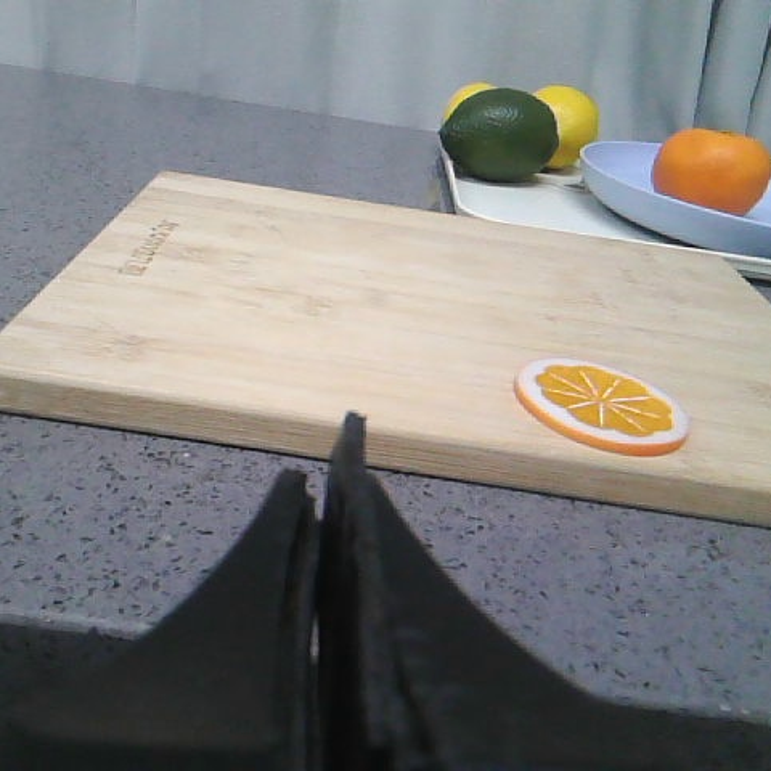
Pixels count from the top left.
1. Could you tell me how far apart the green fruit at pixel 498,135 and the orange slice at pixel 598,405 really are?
34.2 centimetres
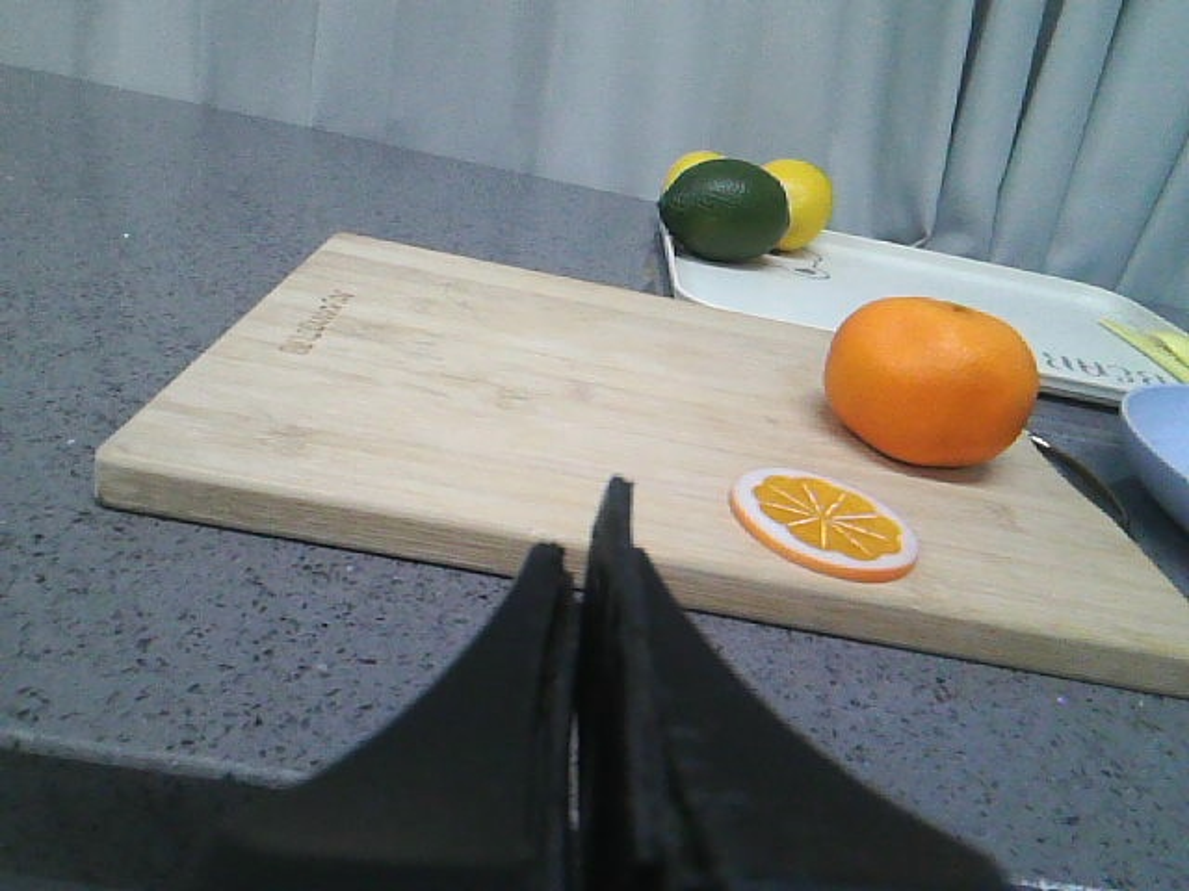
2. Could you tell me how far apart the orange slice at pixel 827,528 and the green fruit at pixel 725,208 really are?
34.3 centimetres
